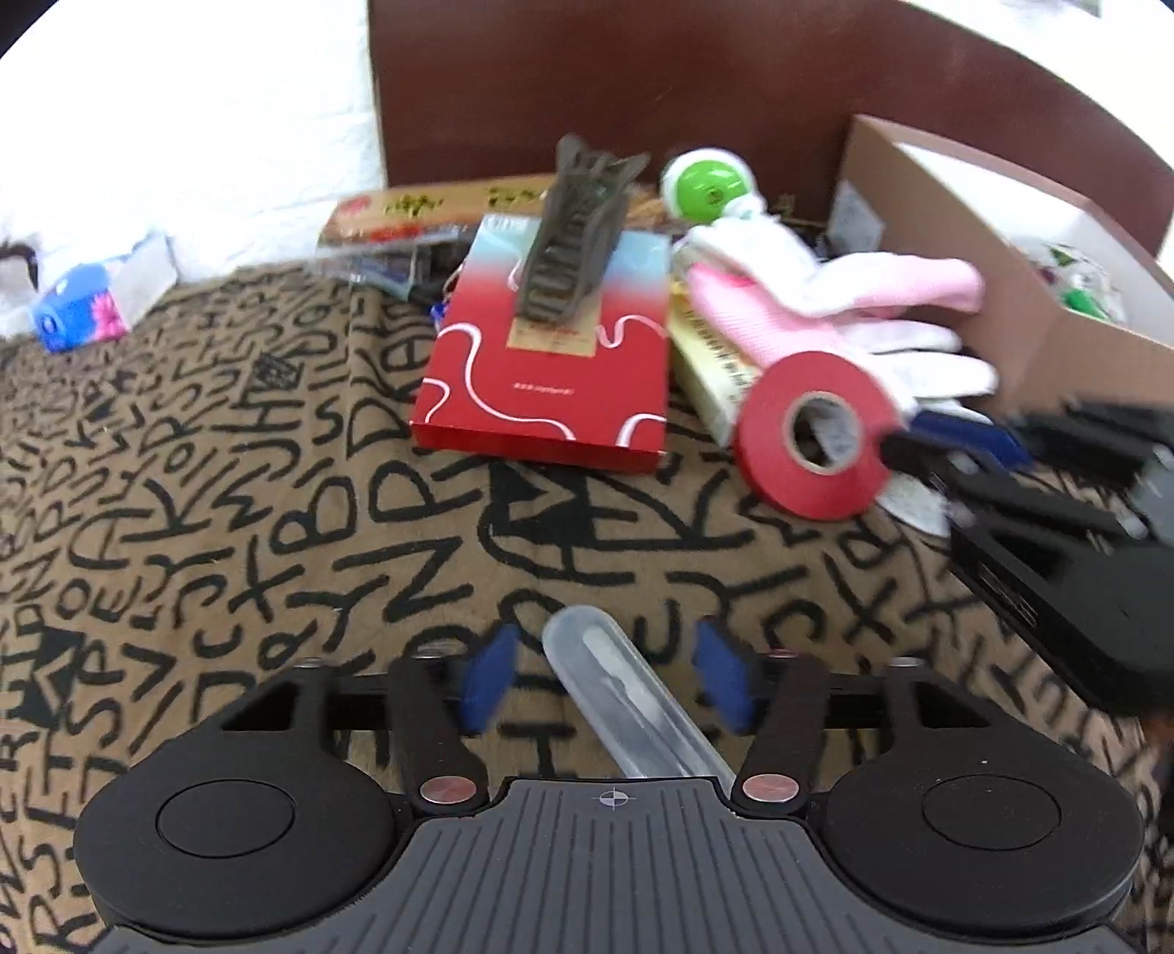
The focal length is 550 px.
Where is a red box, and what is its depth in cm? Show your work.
Position in the image: (580, 392)
Edge pixels: (441, 327), (667, 356)
Span in the image = sqrt((667 - 441)**2 + (356 - 327)**2) = 228 px
True span ~ 10.1 cm
Distance from the camera = focal length * true span / span in the image = 550 * 10.1 / 228 = 24.4 cm
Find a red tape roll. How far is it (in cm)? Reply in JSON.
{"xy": [825, 389], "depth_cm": 22.4}
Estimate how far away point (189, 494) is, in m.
0.225
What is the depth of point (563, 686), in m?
0.187
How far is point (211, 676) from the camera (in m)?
0.173
